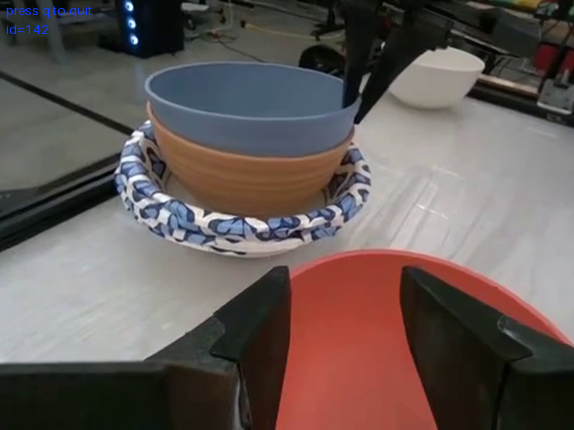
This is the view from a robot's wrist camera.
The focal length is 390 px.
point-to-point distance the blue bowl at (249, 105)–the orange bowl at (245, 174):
4.6 inches
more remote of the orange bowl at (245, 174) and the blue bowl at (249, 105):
the blue bowl
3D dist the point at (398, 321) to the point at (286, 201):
4.2 inches
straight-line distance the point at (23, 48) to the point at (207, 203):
125.6 inches
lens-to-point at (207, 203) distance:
10.6 inches
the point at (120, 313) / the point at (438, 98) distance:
19.7 inches
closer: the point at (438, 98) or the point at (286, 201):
the point at (286, 201)
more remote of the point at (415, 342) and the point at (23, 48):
the point at (23, 48)
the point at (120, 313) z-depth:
10.2 inches
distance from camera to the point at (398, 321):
8.7 inches
